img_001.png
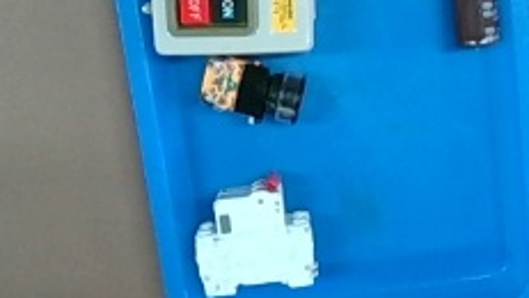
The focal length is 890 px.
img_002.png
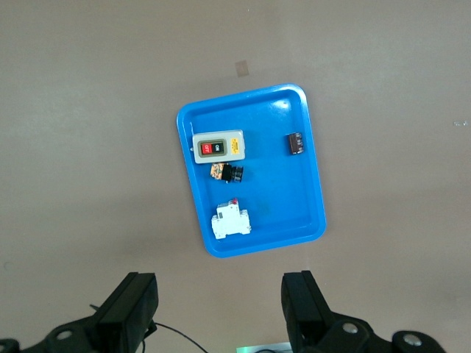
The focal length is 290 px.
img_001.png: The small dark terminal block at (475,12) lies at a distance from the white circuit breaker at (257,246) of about 20.8 cm.
